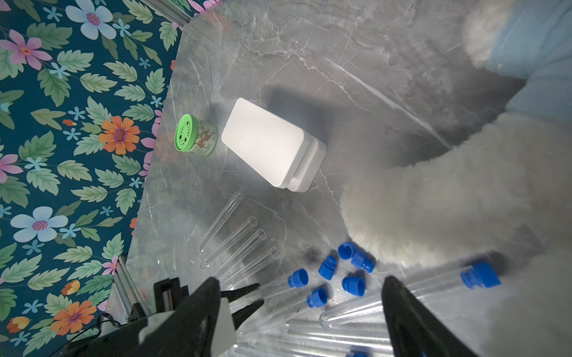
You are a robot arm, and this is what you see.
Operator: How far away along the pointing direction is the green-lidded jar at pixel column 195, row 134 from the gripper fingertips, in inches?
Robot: 11.5 inches
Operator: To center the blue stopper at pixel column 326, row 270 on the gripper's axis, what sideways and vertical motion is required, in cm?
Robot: right by 3.2 centimetres / down by 9.2 centimetres
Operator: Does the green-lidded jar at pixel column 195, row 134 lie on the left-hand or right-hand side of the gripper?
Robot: left
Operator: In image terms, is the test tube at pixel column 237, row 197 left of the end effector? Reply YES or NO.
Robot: YES
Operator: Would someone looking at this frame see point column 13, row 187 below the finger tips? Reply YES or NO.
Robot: NO
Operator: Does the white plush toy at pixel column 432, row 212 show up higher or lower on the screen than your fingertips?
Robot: higher
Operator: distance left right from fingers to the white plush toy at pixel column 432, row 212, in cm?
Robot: right by 7.9 centimetres
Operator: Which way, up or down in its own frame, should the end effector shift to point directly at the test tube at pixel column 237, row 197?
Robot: down
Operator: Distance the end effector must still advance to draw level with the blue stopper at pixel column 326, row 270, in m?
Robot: 0.085 metres
